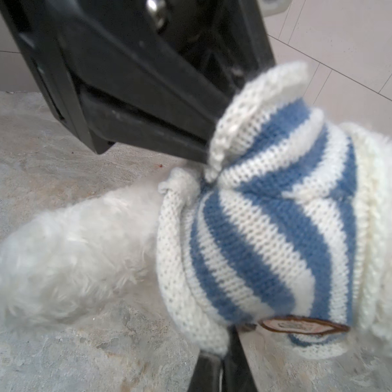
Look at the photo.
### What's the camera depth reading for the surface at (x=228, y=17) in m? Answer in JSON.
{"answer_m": 0.081}

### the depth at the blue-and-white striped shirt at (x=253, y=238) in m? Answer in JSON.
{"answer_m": 0.062}

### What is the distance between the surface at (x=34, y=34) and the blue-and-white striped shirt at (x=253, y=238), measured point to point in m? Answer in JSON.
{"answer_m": 0.084}

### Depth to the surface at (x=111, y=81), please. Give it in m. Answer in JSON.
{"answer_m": 0.068}

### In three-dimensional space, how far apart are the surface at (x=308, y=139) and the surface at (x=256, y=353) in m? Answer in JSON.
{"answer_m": 0.249}

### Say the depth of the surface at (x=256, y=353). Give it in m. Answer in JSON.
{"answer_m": 0.233}

